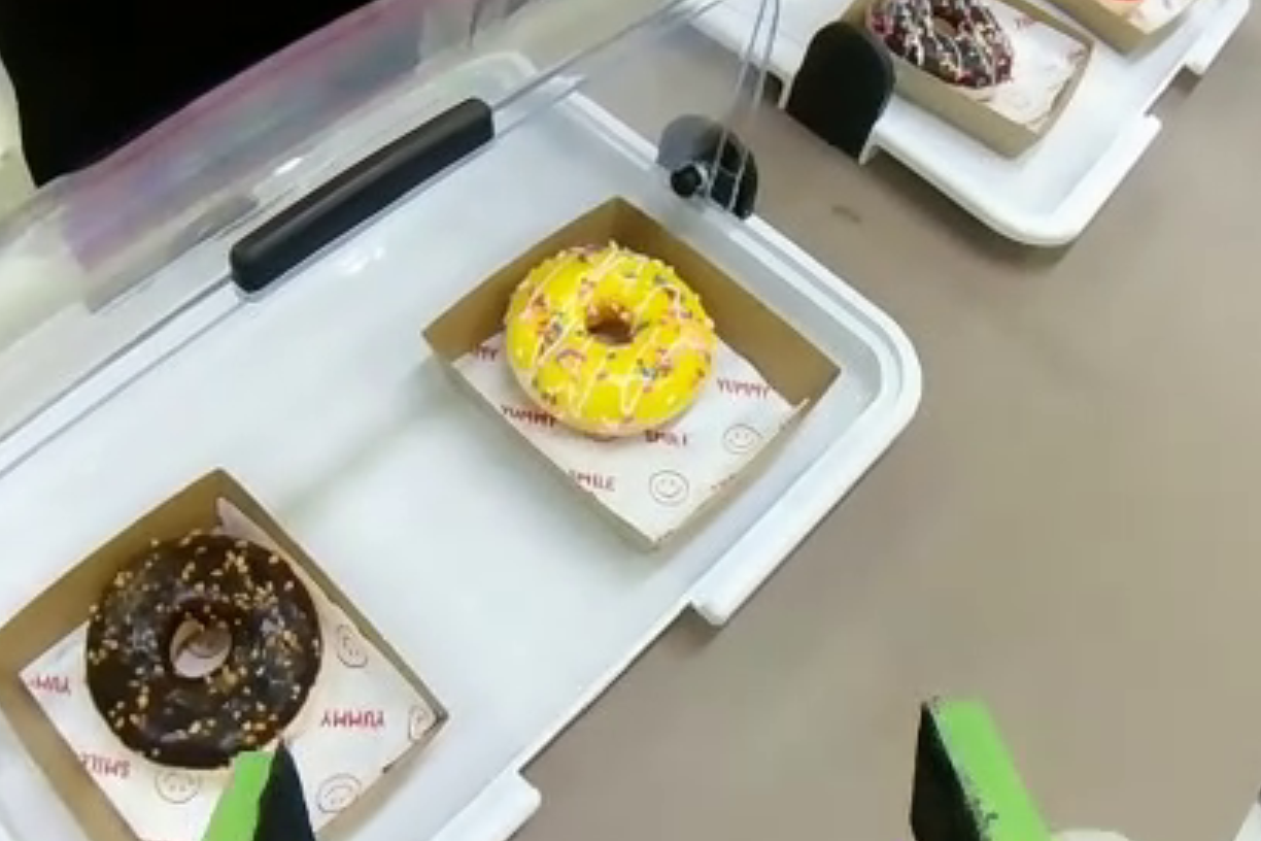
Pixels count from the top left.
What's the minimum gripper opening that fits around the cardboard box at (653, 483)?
0.142 meters.

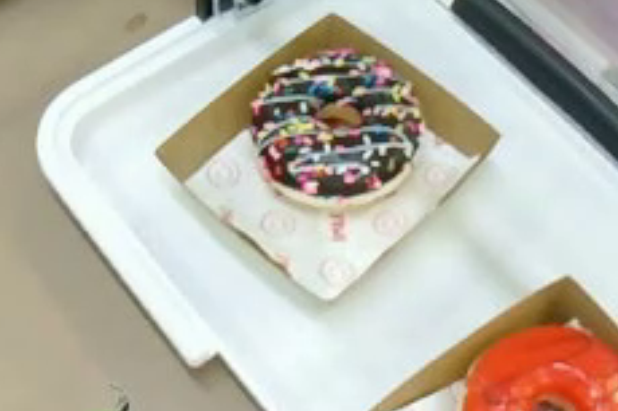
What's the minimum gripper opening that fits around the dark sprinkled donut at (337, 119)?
0.091 meters.

